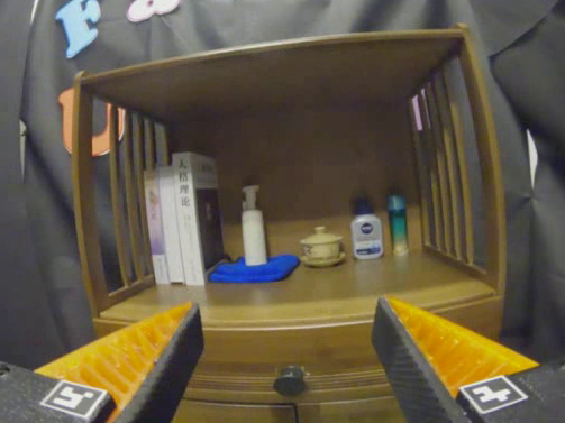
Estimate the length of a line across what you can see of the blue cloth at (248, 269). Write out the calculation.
True size ≈ 15.5 cm
Edges: (211, 272), (295, 267)
Size in pixels = √((295 − 211)² + (272 − 267)²) = 84 px
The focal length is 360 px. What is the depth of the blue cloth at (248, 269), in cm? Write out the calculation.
Depth = focal length × true size ÷ size in pixels = 360 × 15.5 ÷ 84 = 66.4 cm
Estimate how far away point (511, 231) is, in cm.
93.3
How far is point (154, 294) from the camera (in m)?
0.536
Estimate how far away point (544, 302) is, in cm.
74.6
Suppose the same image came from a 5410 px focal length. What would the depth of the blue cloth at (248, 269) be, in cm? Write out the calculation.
Depth = focal length × true size ÷ size in pixels = 5410 × 15.5 ÷ 84 = 998.3 cm
